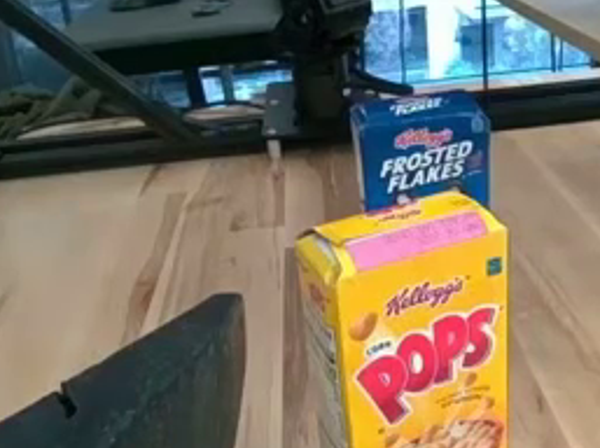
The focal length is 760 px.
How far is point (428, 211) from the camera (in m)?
0.291
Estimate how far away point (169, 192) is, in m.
0.679
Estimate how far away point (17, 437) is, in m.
0.065
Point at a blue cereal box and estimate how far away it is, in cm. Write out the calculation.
Position in the image: (419, 134)
Edges: (357, 154), (486, 147)
Apparent size = √((486 − 357)² + (154 − 147)²) = 129 px
True size ≈ 7.4 cm
Depth = focal length × true size ÷ apparent size = 760 × 7.4 ÷ 129 = 43.6 cm
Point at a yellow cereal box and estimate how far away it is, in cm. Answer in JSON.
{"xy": [402, 264], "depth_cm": 27.1}
